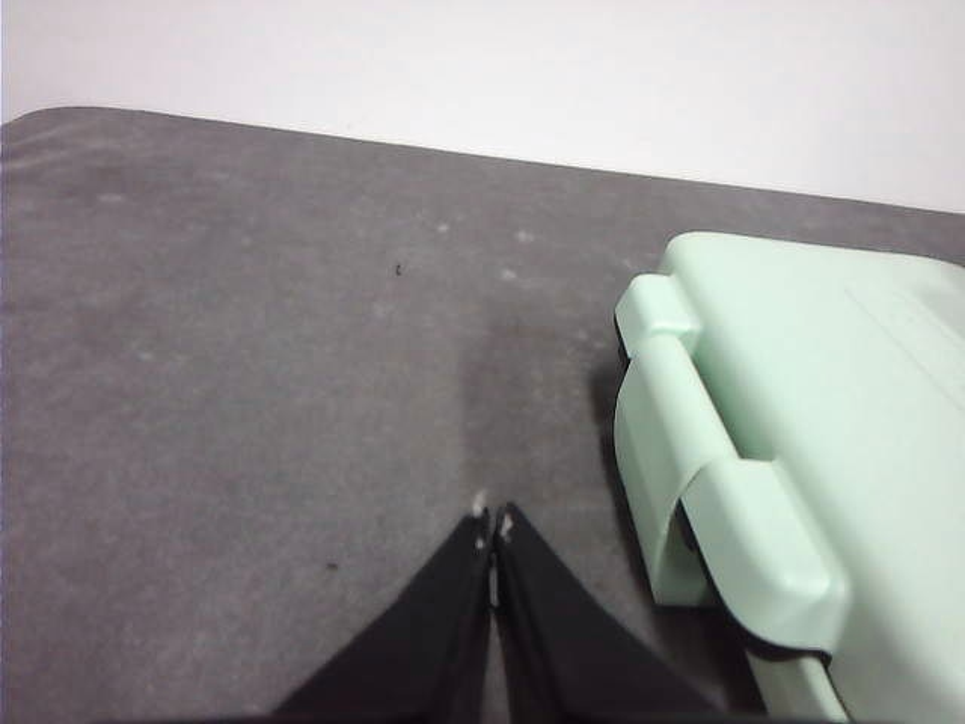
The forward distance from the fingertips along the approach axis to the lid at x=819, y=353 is 13.3 centimetres.
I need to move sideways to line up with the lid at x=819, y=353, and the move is 11.9 centimetres right.
